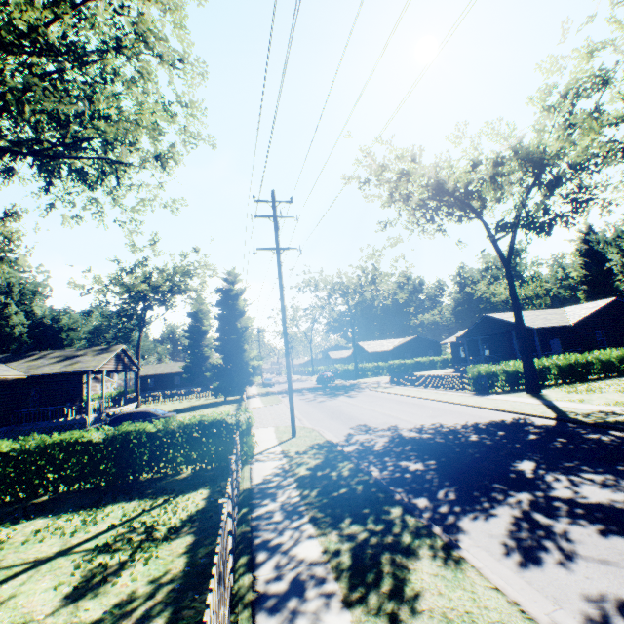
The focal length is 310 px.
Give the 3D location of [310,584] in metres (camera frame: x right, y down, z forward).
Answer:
(-0.02, 3.90, 4.46)

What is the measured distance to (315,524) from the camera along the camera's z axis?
612cm

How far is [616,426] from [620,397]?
7.40 m

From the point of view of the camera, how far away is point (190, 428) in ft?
33.8

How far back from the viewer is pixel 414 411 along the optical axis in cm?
1739

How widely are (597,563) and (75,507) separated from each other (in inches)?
450

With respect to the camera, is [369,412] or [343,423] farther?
[369,412]

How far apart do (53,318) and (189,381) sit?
79.6ft

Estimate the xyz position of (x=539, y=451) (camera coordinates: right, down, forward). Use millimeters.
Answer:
(6653, 4088, 9117)

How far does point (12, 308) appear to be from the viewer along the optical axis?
46.4 metres

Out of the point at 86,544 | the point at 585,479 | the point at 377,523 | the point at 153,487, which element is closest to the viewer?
the point at 377,523

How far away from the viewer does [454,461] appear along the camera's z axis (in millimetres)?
9031

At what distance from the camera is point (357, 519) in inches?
242

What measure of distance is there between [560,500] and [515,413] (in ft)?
30.6

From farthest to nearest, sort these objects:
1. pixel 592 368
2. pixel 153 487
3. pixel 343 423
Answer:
1. pixel 592 368
2. pixel 343 423
3. pixel 153 487

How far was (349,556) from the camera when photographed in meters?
5.00

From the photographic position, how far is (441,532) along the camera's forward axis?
5391 mm

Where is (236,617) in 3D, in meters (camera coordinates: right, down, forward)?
(-0.97, 3.93, 4.01)

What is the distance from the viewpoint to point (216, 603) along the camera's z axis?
299cm

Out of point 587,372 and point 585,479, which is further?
point 587,372

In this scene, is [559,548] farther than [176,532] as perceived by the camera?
No

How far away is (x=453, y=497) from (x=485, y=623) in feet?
11.7

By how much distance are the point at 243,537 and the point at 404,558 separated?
9.70ft
